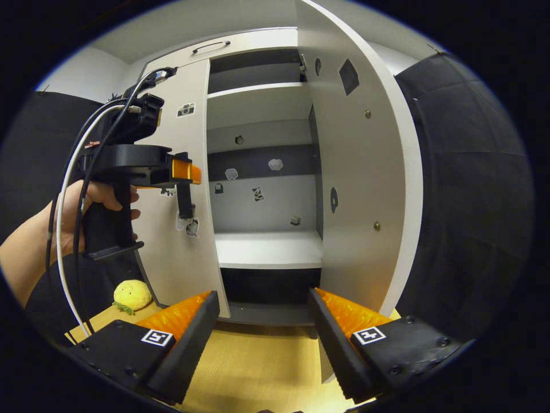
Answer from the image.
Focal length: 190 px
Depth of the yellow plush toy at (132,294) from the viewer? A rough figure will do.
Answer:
It's 48cm away.
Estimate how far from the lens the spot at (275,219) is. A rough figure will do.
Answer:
64cm.
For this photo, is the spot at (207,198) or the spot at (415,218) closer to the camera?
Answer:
Looks like the spot at (415,218).
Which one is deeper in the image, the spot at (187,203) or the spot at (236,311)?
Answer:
The spot at (236,311) is deeper.
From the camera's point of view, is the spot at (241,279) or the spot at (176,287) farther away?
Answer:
That's the spot at (241,279).
